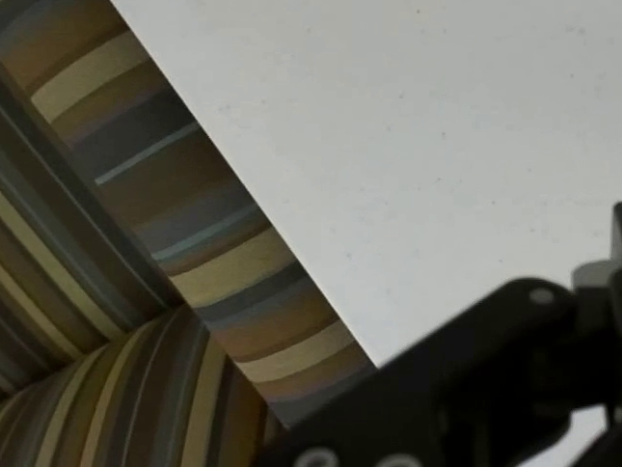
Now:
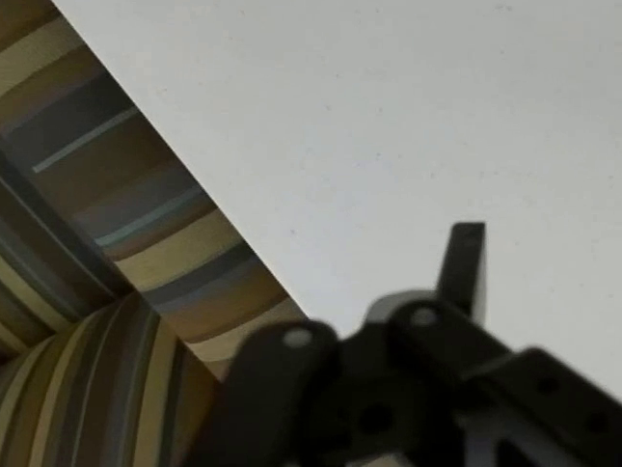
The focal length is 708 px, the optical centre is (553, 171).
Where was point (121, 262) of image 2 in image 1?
[175, 278]
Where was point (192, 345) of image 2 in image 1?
[241, 364]
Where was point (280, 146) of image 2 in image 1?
[338, 166]
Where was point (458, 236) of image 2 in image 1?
on the gripper
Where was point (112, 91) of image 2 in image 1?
[174, 106]
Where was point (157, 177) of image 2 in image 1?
[214, 193]
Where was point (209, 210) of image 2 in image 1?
[263, 230]
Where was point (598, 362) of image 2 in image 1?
out of view
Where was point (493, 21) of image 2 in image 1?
[563, 43]
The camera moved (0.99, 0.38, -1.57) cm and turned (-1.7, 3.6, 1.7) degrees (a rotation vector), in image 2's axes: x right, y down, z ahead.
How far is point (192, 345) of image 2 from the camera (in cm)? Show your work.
Same point in image 1: (241, 364)
Lens distortion: small
Corrected for the turn = (241, 364) rotated by (1.7, -3.6, -1.7) degrees = (195, 357)
Disparity in y = 357 - 345 = 12 px
Pixels from centre = 357 - 171 = 186 px
Depth = (focal length * move down - pixels from centre * move ahead) / disparity = (708 * 0.38 - 186 * (-1.57)) / 12 = (269.04 - (-292.02)) / 12 = 561.06 / 12 = 46.8 cm
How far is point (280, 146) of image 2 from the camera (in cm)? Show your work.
Same point in image 1: (338, 166)
Lens distortion: small
Corrected for the turn = (338, 166) rotated by (1.7, -3.6, -1.7) degrees = (288, 152)
Disparity in x = 288 - 280 = 8 px, too small to triangulate
Estimated depth ~ 33.4 cm
